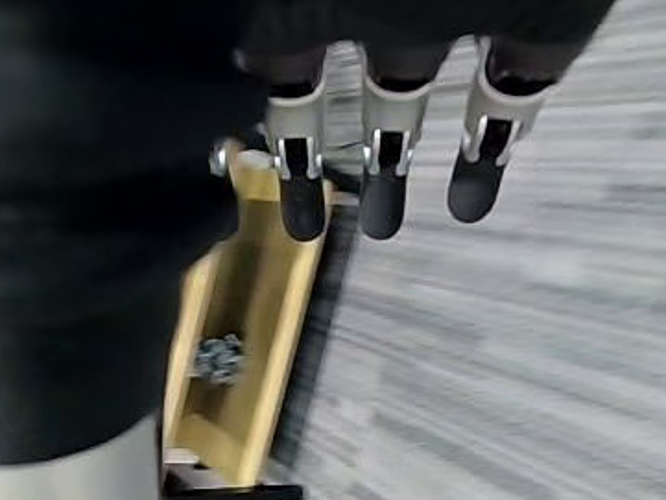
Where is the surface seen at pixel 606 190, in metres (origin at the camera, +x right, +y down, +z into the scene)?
(0.316, -0.063, 0.739)

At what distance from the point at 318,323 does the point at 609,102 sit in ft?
1.700

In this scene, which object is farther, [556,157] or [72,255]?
[556,157]

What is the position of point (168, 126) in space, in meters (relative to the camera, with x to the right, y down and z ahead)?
(-0.016, -0.012, 0.057)

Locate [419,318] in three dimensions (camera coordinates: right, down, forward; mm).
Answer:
(128, 102, 868)

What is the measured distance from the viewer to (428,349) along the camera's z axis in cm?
84.2

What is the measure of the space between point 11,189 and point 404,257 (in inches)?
34.63

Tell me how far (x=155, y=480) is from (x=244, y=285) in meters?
0.931

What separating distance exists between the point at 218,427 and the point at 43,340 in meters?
0.951

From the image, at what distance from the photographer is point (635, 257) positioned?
27.31 inches

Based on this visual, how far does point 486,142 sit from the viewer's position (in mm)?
145

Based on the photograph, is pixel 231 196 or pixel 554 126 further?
pixel 554 126

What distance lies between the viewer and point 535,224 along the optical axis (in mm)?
786

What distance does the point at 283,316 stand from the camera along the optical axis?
922 millimetres

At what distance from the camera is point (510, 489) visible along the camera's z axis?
0.703m

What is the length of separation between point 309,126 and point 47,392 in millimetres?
97

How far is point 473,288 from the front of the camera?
82.1cm

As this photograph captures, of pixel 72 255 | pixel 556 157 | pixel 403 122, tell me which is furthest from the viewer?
pixel 556 157

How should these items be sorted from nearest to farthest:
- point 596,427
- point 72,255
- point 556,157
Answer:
point 72,255
point 596,427
point 556,157

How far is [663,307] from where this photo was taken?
2.158 ft

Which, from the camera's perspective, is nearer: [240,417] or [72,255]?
[72,255]

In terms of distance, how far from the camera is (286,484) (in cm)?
95.8

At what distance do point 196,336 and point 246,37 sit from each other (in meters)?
0.771
